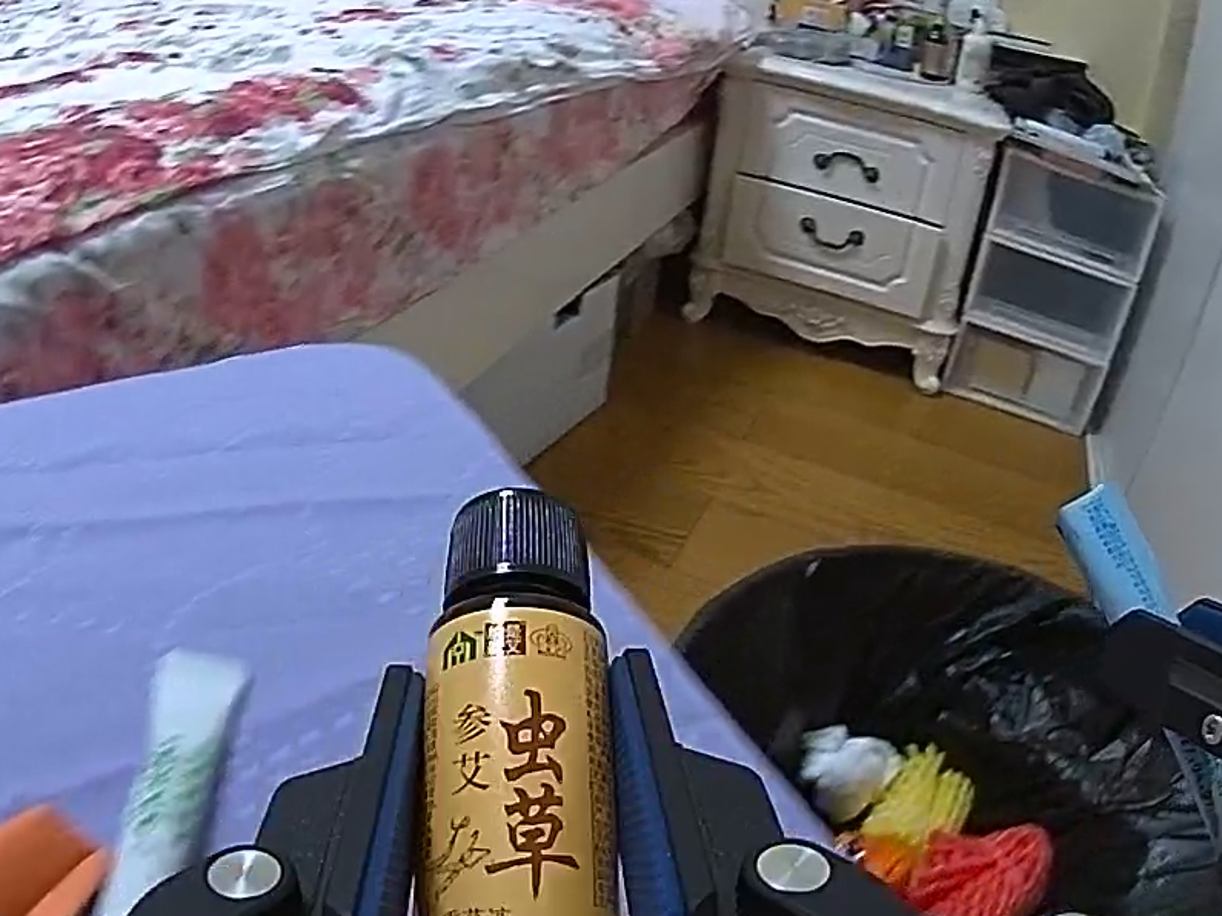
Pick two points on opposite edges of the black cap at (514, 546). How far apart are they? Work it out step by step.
Actual span ≈ 1.8 cm
Edges: (449, 546), (586, 546)
Span in pixels = 586 − 449 = 137 px
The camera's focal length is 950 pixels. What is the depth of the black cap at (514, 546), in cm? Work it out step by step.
Depth = focal length × actual span ÷ span in pixels = 950 × 1.8 ÷ 137 = 12.5 cm
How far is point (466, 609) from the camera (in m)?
0.118
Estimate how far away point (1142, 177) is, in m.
1.361
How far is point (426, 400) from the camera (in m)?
0.376
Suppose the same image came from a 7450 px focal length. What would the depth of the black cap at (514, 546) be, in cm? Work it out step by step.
Depth = focal length × actual span ÷ span in pixels = 7450 × 1.8 ÷ 137 = 97.9 cm
